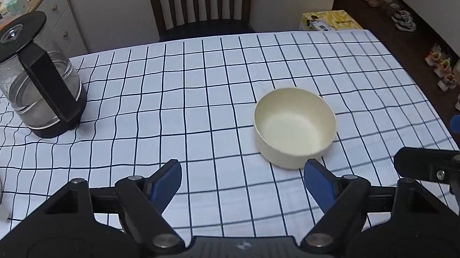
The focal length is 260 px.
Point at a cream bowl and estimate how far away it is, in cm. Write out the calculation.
Position in the image: (295, 127)
Edges: (295, 87), (295, 169)
Apparent span = 169 - 87 = 82 px
True span ≈ 11.8 cm
Depth = focal length * true span / apparent span = 260 * 11.8 / 82 = 37.4 cm
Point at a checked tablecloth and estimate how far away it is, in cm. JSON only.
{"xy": [183, 92], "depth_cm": 44.1}
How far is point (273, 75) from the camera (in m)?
0.476
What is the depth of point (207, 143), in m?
0.377
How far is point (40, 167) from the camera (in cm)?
32.6
